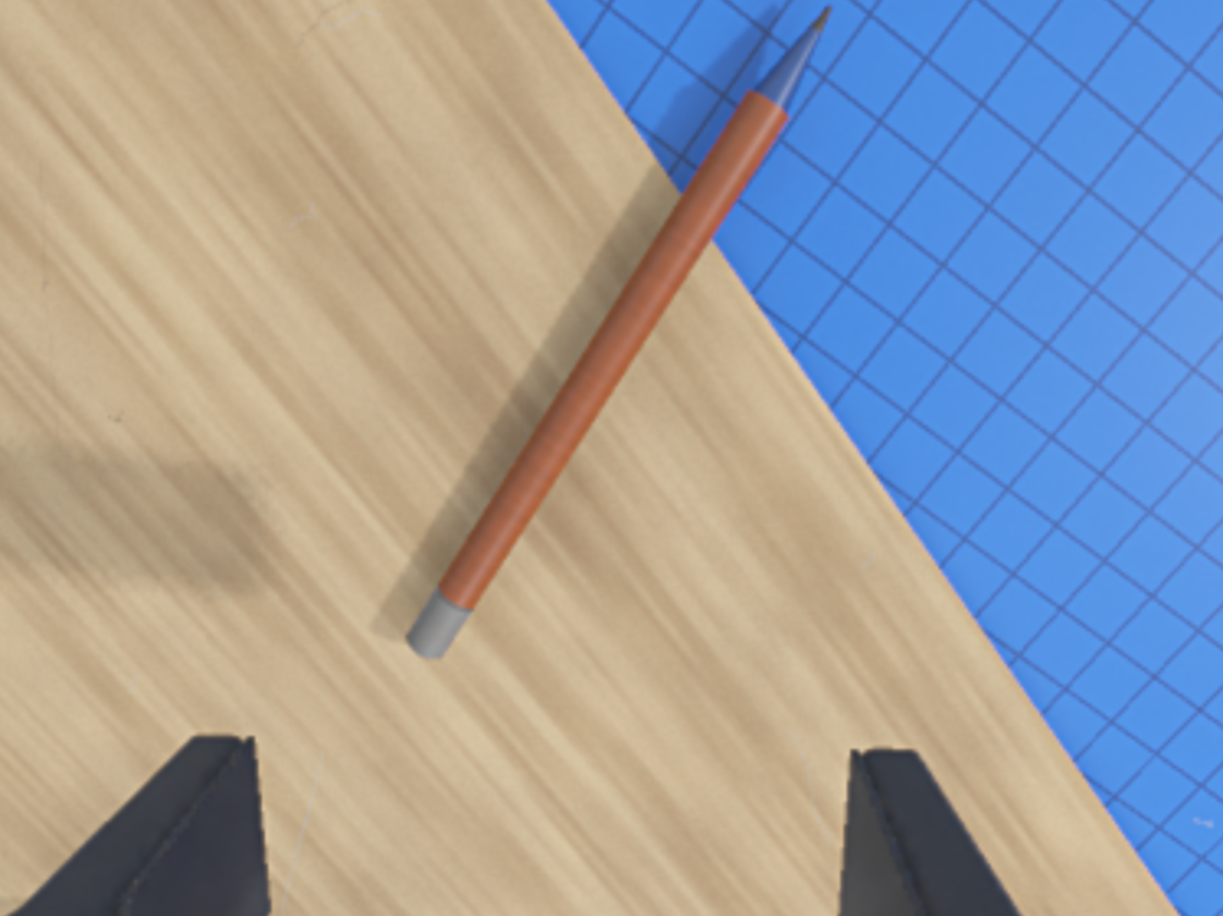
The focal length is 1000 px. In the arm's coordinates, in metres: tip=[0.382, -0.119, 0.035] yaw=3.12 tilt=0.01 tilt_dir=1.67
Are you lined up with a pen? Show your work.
Pen: pixel (616, 345)
Where the gripper would land: (588, 588)
Gap right in the picture ≈ 0.006 m
Gap up in the picture ≈ 0.048 m
Picture right, in the arm's axes = (cos(yaw), sin(yaw)) = (cos(3.12), sin(3.12)) = (-1.000, 0.022)
Picture up, in the arm's axes = (-sin(yaw), cos(yaw)) = (-0.022, -1.000)
Move = gap right × picture right + gap up × picture up = 0.006 × (-1.000, 0.022) + 0.048 × (-0.022, -1.000) = (-0.007, -0.048) m
Target = tip + move = (0.382, -0.119) + (-0.007, -0.048) = (0.375, -0.167) m
Length of the move = √((-0.007)² + (-0.048)²) = 0.049 m
Lined up (within 0.02 m)? 0.049 ≥ 0.02, so no
